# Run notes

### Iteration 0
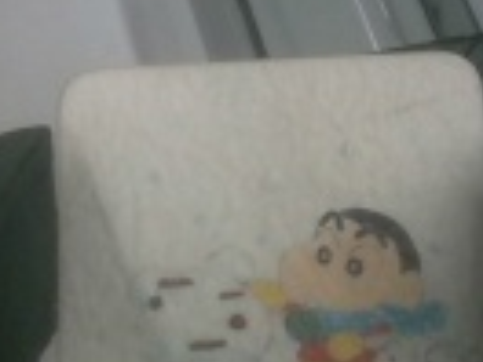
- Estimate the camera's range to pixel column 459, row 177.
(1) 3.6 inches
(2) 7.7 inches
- (1) 3.6 inches
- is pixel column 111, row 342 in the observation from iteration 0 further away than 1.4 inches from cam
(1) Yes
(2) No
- (1) Yes
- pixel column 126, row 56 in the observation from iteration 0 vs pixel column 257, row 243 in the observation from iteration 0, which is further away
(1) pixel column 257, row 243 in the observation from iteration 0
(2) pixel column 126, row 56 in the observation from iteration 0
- (2) pixel column 126, row 56 in the observation from iteration 0

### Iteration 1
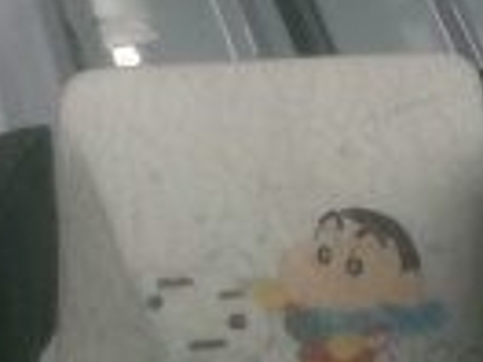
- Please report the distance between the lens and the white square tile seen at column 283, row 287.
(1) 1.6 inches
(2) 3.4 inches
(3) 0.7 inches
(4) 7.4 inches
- (2) 3.4 inches
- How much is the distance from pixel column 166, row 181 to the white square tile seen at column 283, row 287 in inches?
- 0.7 inches

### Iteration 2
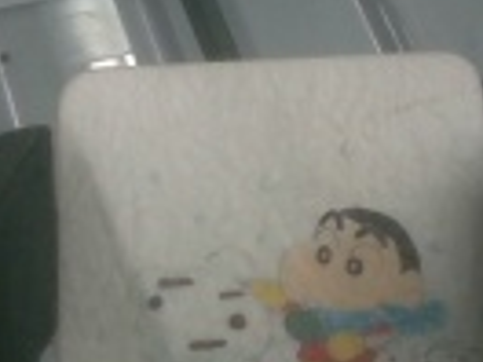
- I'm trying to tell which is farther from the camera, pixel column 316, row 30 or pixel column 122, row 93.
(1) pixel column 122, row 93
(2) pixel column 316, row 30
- (2) pixel column 316, row 30

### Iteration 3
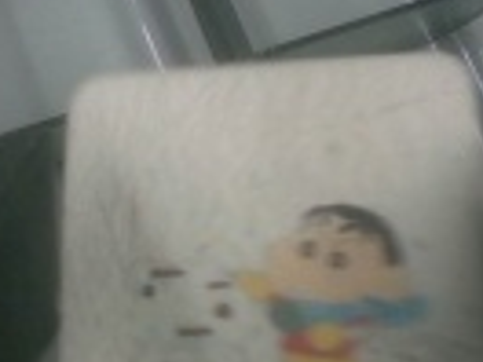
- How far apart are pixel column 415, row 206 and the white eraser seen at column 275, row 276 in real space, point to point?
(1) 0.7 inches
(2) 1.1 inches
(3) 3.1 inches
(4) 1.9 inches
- (1) 0.7 inches
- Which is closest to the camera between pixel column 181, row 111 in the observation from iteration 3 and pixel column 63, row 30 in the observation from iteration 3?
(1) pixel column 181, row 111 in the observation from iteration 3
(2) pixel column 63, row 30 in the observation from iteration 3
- (1) pixel column 181, row 111 in the observation from iteration 3

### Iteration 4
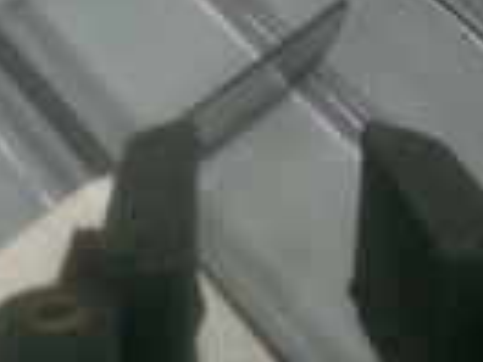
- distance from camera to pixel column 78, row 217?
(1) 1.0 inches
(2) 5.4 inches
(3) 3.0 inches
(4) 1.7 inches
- (2) 5.4 inches
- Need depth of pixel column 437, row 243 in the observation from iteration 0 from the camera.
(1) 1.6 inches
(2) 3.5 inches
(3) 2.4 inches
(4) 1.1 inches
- (2) 3.5 inches
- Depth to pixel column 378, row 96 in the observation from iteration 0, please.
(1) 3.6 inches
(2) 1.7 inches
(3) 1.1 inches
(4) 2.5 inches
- (1) 3.6 inches

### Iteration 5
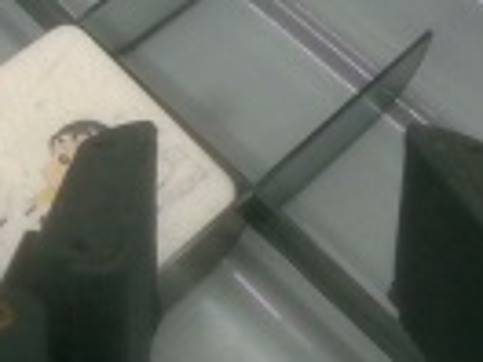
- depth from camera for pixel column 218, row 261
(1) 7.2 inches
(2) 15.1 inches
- (1) 7.2 inches
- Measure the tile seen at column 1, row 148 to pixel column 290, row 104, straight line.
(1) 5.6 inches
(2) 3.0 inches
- (2) 3.0 inches
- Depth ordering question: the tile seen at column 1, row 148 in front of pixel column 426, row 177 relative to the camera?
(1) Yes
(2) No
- (2) No
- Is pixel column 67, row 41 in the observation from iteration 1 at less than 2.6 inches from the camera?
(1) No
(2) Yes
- (1) No
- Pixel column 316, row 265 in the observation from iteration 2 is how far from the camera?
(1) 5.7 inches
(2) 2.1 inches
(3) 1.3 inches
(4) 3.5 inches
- (4) 3.5 inches
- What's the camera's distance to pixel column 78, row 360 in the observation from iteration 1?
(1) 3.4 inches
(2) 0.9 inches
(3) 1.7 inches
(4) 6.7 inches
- (1) 3.4 inches
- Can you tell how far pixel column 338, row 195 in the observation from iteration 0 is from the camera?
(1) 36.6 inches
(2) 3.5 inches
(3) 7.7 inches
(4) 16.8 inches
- (2) 3.5 inches
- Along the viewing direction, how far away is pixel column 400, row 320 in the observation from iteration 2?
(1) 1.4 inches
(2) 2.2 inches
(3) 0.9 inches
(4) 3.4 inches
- (4) 3.4 inches
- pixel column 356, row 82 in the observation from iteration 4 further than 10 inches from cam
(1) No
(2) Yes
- (1) No
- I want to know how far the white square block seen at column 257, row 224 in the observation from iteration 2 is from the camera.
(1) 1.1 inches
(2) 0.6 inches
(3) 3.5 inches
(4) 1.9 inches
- (3) 3.5 inches
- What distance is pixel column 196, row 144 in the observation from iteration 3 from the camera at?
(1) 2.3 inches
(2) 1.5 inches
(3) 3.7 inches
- (3) 3.7 inches
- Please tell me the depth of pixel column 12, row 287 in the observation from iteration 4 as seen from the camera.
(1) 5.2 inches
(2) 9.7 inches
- (1) 5.2 inches
